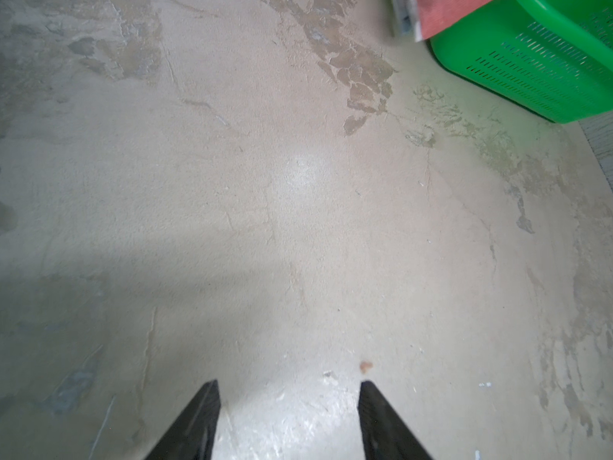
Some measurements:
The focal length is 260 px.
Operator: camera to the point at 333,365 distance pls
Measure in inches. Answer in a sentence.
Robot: The depth of the point at 333,365 is 7in.
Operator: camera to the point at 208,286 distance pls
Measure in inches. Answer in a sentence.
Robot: The depth of the point at 208,286 is 6in.
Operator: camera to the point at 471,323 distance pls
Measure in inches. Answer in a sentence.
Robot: The depth of the point at 471,323 is 9in.
